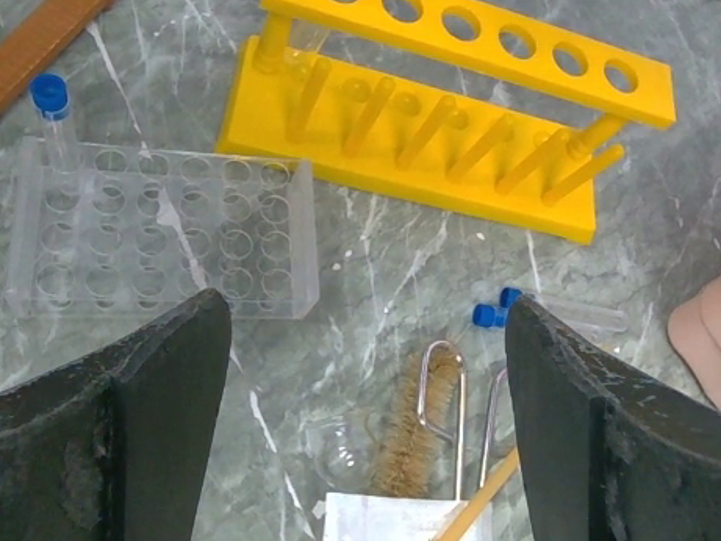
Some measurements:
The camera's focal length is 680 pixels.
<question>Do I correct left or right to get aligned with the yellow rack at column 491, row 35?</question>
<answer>right</answer>
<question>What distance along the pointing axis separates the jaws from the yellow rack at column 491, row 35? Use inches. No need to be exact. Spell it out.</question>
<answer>eight inches</answer>
